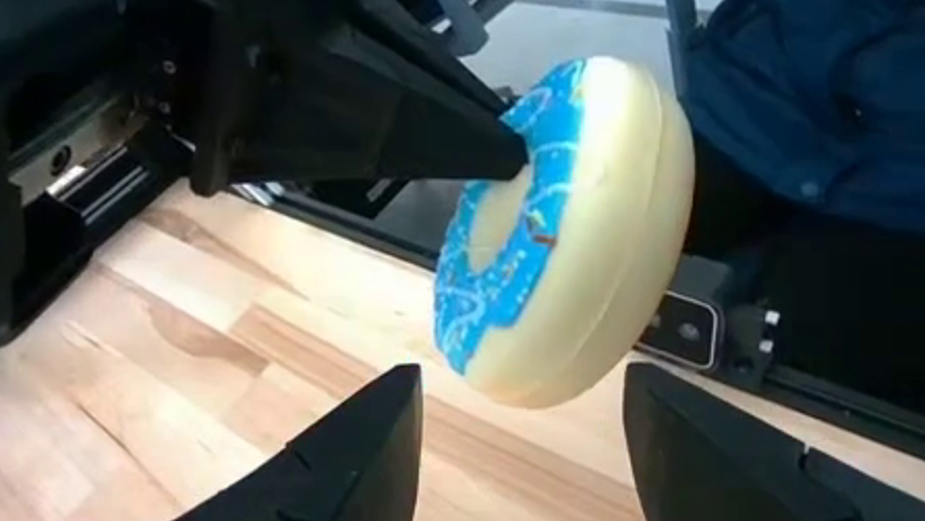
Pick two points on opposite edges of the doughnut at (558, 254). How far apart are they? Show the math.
Real size ≈ 7.6 cm
Edge pixels: (486, 395), (649, 70)
Size in the image = √((649 − 486)² + (395 − 70)²) = 364 px
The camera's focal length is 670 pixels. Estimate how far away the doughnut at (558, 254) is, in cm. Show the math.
Distance = focal length × real size / size in the image = 670 × 7.6 / 364 = 14.0 cm
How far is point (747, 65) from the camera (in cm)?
70.6
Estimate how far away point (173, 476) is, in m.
0.352
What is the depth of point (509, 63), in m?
2.088
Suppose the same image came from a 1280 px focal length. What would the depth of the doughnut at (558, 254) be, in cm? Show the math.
Distance = focal length × real size / size in the image = 1280 × 7.6 / 364 = 26.7 cm
